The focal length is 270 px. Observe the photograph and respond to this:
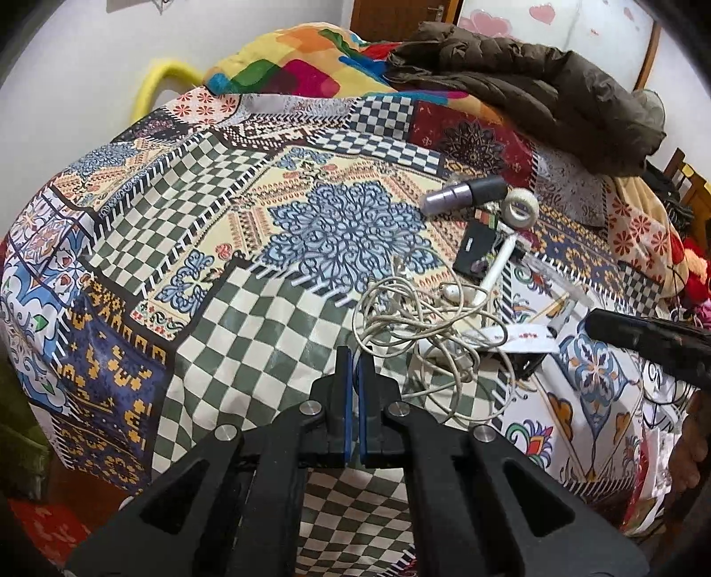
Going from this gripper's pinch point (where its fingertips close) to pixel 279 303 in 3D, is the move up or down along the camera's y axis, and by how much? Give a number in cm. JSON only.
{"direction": "up", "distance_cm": 2.5}

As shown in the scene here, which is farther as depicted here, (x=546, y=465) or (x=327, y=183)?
(x=327, y=183)

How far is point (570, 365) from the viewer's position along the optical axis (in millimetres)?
154

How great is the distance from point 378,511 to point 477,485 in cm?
10.9

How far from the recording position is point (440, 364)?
5.80 inches

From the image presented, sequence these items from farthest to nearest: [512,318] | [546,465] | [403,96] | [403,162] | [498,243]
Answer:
1. [403,96]
2. [403,162]
3. [498,243]
4. [512,318]
5. [546,465]

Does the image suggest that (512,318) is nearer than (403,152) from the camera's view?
Yes

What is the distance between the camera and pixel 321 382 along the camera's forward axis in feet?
0.32

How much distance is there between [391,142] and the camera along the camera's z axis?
29.5 cm

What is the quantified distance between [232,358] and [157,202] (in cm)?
18.8

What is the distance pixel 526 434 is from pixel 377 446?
12.4 centimetres

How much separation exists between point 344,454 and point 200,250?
0.577ft

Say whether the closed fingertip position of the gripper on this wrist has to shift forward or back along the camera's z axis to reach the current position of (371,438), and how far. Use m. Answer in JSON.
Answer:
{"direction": "back", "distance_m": 0.061}

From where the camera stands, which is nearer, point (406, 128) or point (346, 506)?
point (346, 506)

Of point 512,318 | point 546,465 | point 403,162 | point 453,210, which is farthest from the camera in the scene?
point 403,162

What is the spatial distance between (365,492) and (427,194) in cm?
21.6

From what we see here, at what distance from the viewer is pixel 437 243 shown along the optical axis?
20.4 centimetres

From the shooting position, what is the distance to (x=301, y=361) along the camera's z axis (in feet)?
0.46

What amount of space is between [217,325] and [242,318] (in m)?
0.02

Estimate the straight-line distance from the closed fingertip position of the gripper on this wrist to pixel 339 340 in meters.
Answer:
0.02

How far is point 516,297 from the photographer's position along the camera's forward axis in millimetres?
185

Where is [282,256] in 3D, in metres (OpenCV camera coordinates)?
(-0.050, -0.020, 0.180)

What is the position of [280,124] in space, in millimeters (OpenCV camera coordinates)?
(-102, -218, 311)

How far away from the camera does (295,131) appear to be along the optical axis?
30.2 centimetres

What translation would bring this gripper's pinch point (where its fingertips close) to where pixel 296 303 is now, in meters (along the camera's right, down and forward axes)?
(-0.035, -0.025, 0.029)

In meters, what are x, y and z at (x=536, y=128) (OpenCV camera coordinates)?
(0.278, -0.243, 0.300)

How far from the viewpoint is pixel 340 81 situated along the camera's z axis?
42.3 centimetres
